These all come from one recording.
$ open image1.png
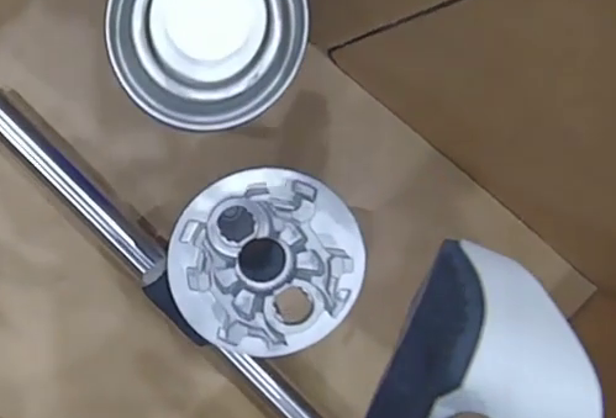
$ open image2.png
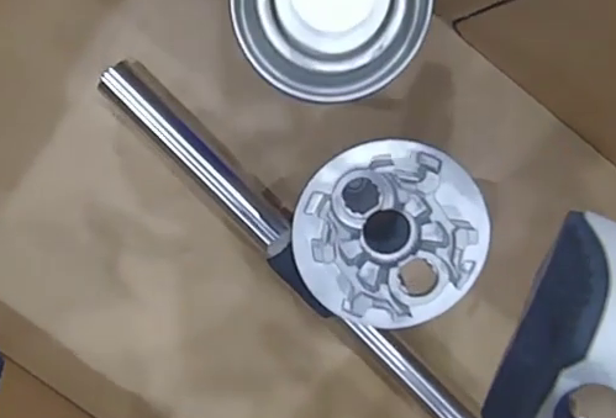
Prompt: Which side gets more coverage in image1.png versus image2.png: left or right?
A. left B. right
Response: B.

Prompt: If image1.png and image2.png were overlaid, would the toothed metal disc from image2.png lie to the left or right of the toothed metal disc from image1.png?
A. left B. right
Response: B.

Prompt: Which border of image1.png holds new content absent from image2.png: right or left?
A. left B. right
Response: B.

